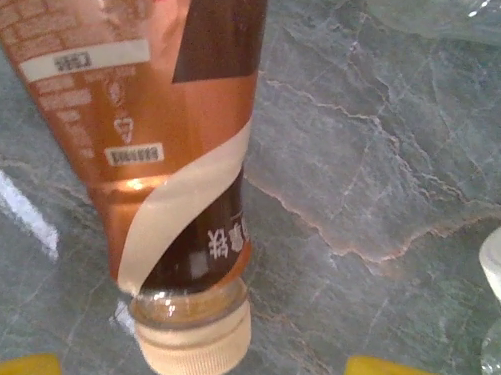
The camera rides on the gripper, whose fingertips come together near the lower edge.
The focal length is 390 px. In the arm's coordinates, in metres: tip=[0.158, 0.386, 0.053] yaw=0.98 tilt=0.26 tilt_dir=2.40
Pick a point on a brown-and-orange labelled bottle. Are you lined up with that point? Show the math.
Brown-and-orange labelled bottle: pixel (139, 76)
Where the gripper would land: (202, 363)
Gap right in the image ≈ -0.012 m
Gap up in the image ≈ 0.064 m
Image right, in the arm's axes = (cos(yaw), sin(yaw)) = (cos(0.98), sin(0.98)) = (0.557, 0.830)
Image up, in the arm's axes = (-sin(yaw), cos(yaw)) = (-0.830, 0.557)
Move = gap right × image right + gap up × image up = -0.012 × (0.557, 0.830) + 0.064 × (-0.830, 0.557) = (-0.060, 0.026) m
New position = tip + move = (0.158, 0.386) + (-0.060, 0.026) = (0.098, 0.412) m
Distance to move = √((-0.060)² + 0.026²) = 0.065 m
Lined up (within 0.02 m)? 0.065 ≥ 0.02, so no
